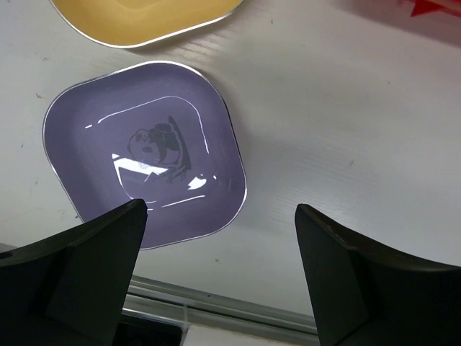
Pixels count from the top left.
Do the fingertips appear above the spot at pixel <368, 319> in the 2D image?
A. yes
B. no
A
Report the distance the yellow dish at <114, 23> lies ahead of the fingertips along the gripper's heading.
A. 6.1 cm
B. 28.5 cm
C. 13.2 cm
C
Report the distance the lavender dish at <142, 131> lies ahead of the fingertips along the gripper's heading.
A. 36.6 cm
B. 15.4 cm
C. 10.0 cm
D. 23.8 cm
C
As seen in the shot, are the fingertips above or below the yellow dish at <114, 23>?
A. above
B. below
B
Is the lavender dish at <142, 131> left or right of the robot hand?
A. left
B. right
A
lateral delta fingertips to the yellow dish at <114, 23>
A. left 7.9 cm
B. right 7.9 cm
A
